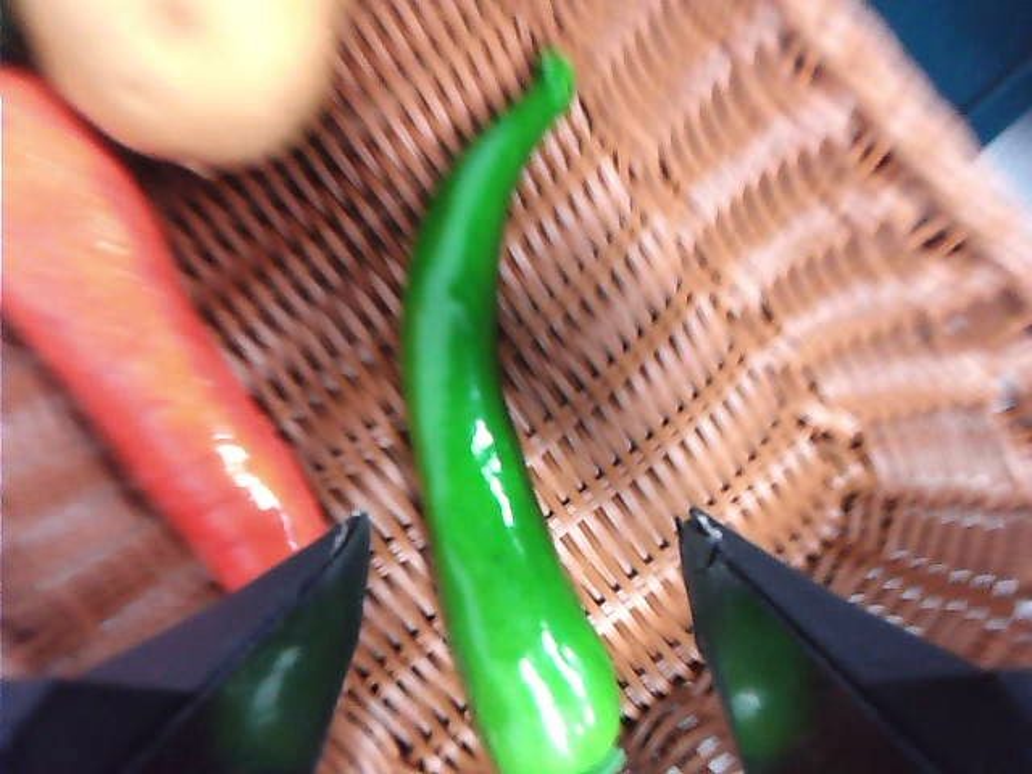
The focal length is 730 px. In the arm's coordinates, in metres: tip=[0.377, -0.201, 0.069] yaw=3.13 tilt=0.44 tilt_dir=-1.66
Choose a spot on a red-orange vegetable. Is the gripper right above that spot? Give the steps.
Red-orange vegetable: pixel (144, 355)
Going straight down, the gripper lands at: (525, 525)
Gap right in the image ~ -0.075 m
Gap up in the image ~ 0.035 m
Image right, in the arm's axes = (cos(yaw), sin(yaw)) = (cos(3.13), sin(3.13)) = (-1.000, 0.012)
Image up, in the arm's axes = (-sin(yaw), cos(yaw)) = (-0.012, -1.000)
Move = gap right * image right + gap up * image up = -0.075 * (-1.000, 0.012) + 0.035 * (-0.012, -1.000) = (0.075, -0.036) m
New position = tip + move = (0.377, -0.201) + (0.075, -0.036) = (0.452, -0.237) m
Distance to move = sqrt(0.075**2 + (-0.036)**2) = 0.083 m
Lined up (within 0.02 m)? 0.083 >= 0.02, so no
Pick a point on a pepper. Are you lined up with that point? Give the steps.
Pepper: pixel (482, 470)
Going straight down, the gripper lands at: (525, 525)
Gap right in the image ~ -0.009 m
Gap up in the image ~ 0.012 m
Image right, in the arm's axes = (cos(yaw), sin(yaw)) = (cos(3.13), sin(3.13)) = (-1.000, 0.012)
Image up, in the arm's axes = (-sin(yaw), cos(yaw)) = (-0.012, -1.000)
Move = gap right * image right + gap up * image up = -0.009 * (-1.000, 0.012) + 0.012 * (-0.012, -1.000) = (0.009, -0.012) m
New position = tip + move = (0.377, -0.201) + (0.009, -0.012) = (0.386, -0.213) m
Distance to move = sqrt(0.009**2 + (-0.012)**2) = 0.015 m
Lined up (within 0.02 m)? 0.015 < 0.02, so yes
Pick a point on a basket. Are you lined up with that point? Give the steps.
Basket: pixel (760, 274)
Going straight down, the gripper lands at: (525, 525)
Gap right in the image ~ 0.056 m
Gap up in the image ~ 0.057 m
Image right, in the arm's axes = (cos(yaw), sin(yaw)) = (cos(3.13), sin(3.13)) = (-1.000, 0.012)
Image up, in the arm's axes = (-sin(yaw), cos(yaw)) = (-0.012, -1.000)
Move = gap right * image right + gap up * image up = 0.056 * (-1.000, 0.012) + 0.057 * (-0.012, -1.000) = (-0.057, -0.056) m
New position = tip + move = (0.377, -0.201) + (-0.057, -0.056) = (0.320, -0.257) m
Distance to move = sqrt((-0.057)**2 + (-0.056)**2) = 0.080 m
Lined up (within 0.02 m)? 0.080 >= 0.02, so no
